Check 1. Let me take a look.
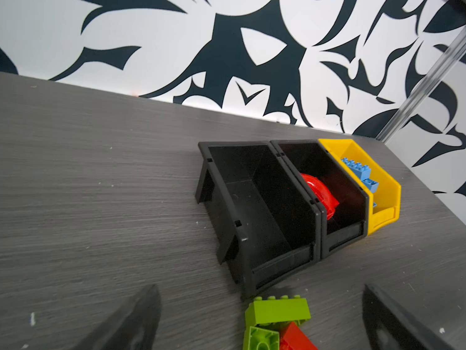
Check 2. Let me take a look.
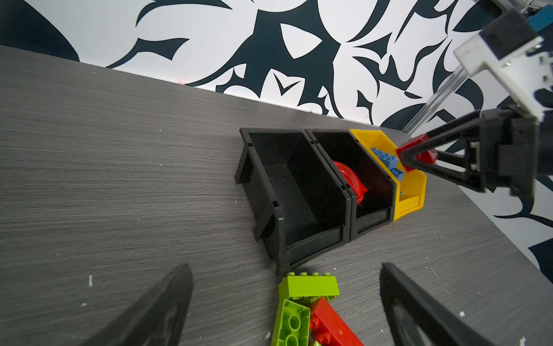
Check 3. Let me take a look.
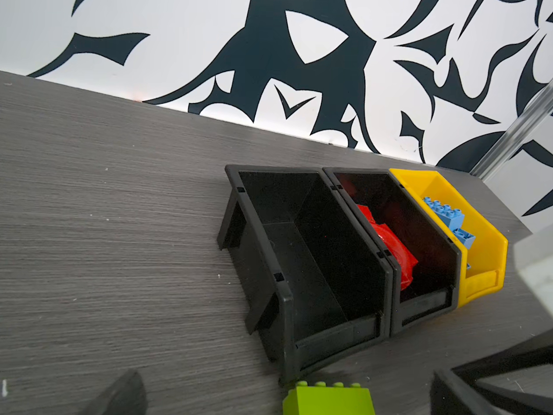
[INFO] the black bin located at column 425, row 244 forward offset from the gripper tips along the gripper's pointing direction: 9.8 in
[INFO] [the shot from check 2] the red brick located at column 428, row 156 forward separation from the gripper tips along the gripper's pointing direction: 5.8 in
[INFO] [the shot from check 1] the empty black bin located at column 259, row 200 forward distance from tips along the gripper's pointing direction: 9.4 in
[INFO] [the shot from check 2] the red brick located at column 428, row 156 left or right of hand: Right
